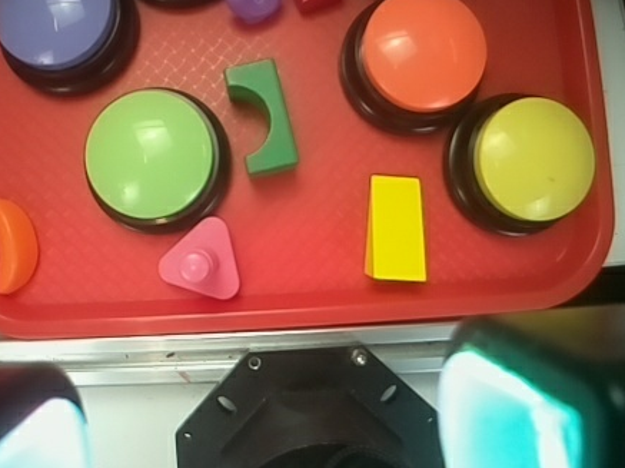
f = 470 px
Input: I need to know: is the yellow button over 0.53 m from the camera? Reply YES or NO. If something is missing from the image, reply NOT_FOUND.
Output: NO
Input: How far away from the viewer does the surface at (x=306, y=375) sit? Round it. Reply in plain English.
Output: The surface at (x=306, y=375) is at a depth of 0.26 m.
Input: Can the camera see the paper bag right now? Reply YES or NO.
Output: NO
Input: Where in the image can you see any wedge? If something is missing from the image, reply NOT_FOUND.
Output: (x=395, y=228)
